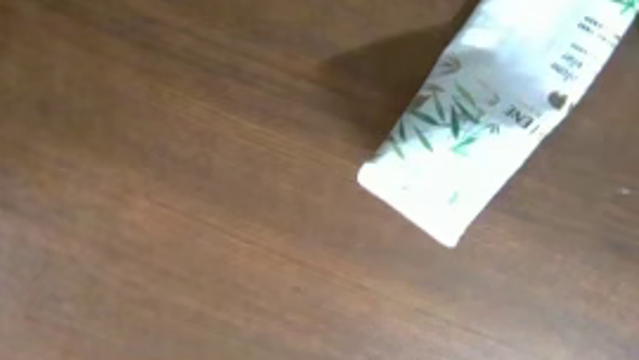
What distance separates the spot at column 15, row 95 from the camera?
A. 53 centimeters B. 80 centimeters C. 35 centimeters D. 24 centimeters
C. 35 centimeters
How far from the camera would you say the spot at column 124, row 171 is?
A. 36 centimeters B. 53 centimeters
A. 36 centimeters
Depth of the spot at column 268, row 344 from the viewer?
A. 38 centimeters B. 11 centimeters C. 20 centimeters
A. 38 centimeters
Depth estimate for the spot at column 360, row 29, please.
A. 61 centimeters B. 36 centimeters C. 12 centimeters D. 21 centimeters
B. 36 centimeters
I'd like the distance from the camera to the spot at column 526, row 238.
A. 38 centimeters B. 83 centimeters
A. 38 centimeters
